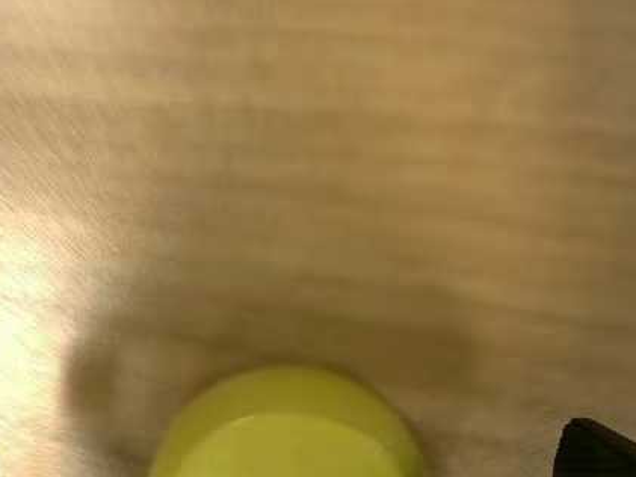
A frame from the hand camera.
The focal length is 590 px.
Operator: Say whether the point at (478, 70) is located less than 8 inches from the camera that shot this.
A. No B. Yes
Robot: B
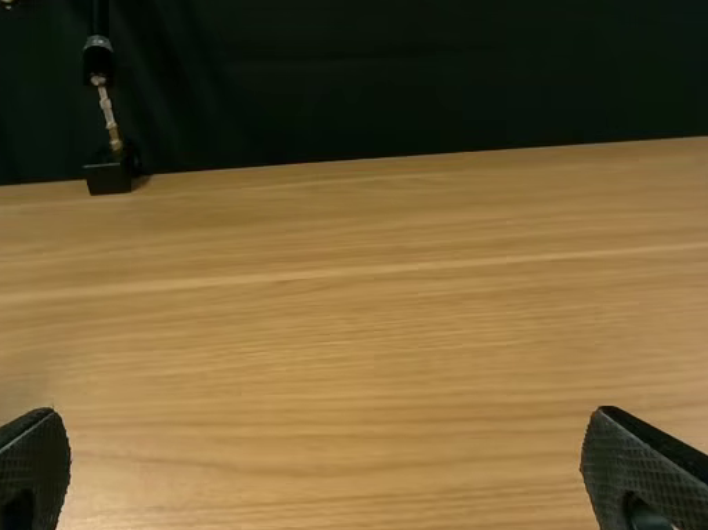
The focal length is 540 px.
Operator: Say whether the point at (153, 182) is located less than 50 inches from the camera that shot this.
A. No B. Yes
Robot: B
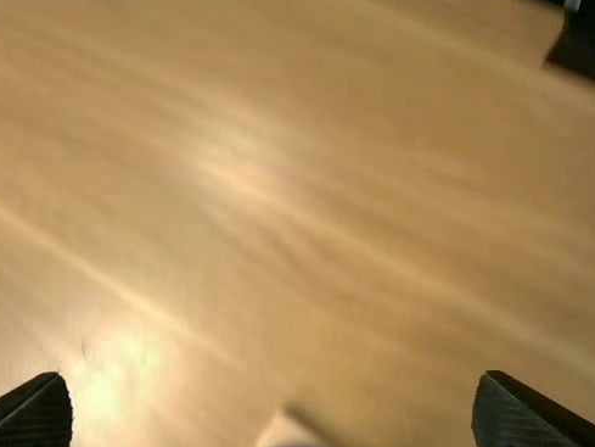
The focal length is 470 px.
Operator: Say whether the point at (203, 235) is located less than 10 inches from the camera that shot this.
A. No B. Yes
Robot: A
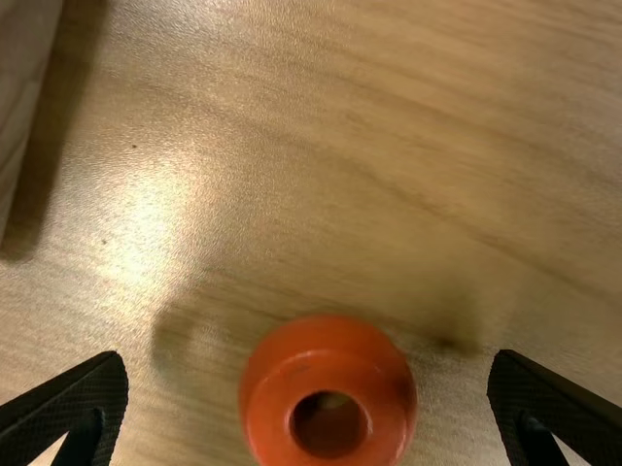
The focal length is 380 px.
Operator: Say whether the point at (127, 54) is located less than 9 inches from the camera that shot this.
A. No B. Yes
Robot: B
